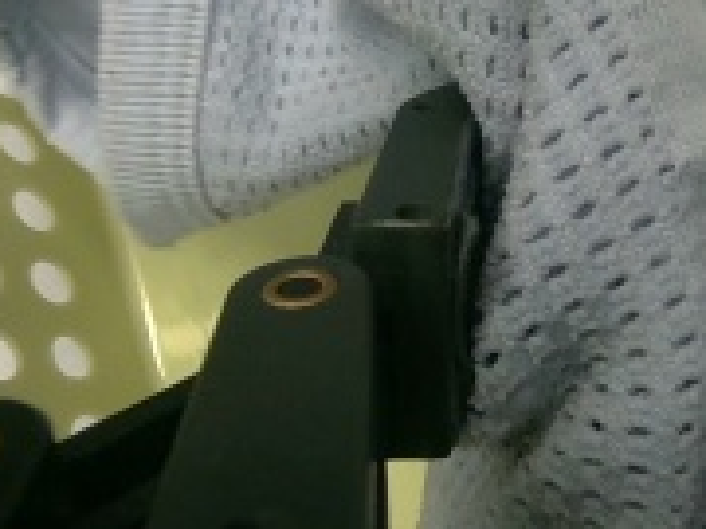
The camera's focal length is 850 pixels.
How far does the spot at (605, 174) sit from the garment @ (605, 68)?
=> Around 0.011 metres, point to point.
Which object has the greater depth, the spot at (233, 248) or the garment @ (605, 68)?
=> The spot at (233, 248) is further.
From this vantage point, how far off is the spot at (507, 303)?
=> Somewhere near 0.084 metres.
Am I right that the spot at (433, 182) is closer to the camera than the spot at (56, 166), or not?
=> Yes.
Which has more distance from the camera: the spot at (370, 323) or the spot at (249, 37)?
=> The spot at (249, 37) is more distant.
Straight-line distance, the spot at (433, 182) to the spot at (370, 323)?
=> Around 0.020 metres.
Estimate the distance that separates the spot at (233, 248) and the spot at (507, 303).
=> Straight line: 0.105 metres.
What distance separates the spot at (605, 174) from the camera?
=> It's roughly 0.081 metres from the lens.
